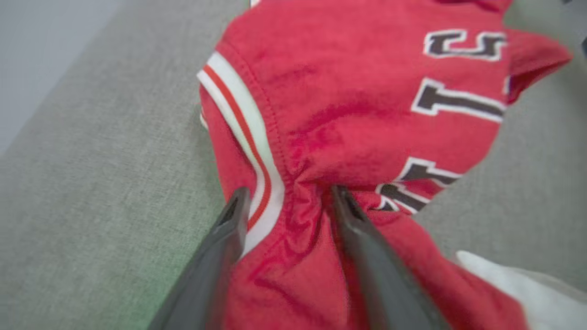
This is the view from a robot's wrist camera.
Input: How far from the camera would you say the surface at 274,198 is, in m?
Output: The camera is 0.099 m from the surface at 274,198.
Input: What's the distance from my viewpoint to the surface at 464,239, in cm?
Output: It's roughly 12.0 cm from the lens.
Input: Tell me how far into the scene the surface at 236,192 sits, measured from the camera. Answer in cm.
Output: Estimated at 9.7 cm.
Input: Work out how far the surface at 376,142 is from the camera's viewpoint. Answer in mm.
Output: The surface at 376,142 sits about 92 mm away.
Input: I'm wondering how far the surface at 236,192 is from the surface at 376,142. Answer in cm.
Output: About 6.2 cm.
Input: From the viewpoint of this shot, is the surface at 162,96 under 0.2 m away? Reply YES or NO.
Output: YES
